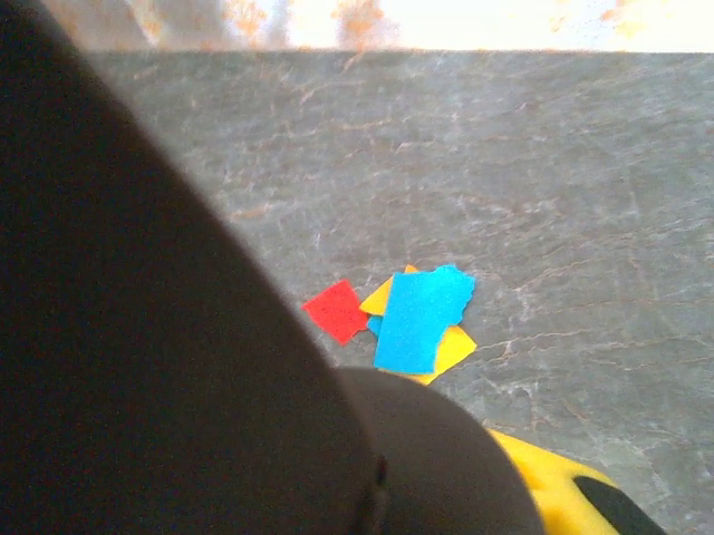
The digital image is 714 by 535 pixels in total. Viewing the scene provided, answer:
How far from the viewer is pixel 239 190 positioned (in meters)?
0.422

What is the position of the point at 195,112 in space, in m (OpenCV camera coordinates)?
(-0.190, -0.174, 0.498)

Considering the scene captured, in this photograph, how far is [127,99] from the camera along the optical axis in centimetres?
53.2

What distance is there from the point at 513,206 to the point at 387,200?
107mm

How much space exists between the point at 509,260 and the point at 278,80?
13.48 inches

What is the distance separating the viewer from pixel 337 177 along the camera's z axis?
0.412 m

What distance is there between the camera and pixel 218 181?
1.420ft

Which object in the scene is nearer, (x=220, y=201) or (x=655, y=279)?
(x=655, y=279)

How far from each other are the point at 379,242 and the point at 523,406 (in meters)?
0.166

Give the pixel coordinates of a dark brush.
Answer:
(167, 334)

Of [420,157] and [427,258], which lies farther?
[420,157]

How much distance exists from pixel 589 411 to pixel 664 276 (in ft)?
0.394

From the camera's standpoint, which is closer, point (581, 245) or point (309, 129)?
point (581, 245)

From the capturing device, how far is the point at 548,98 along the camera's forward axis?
0.427m

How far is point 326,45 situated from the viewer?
20.83 inches

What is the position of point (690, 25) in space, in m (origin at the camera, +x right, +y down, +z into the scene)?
(0.316, -0.230, 0.416)

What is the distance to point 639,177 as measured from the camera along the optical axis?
1.191 feet

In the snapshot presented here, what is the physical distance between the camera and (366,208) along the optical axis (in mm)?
388
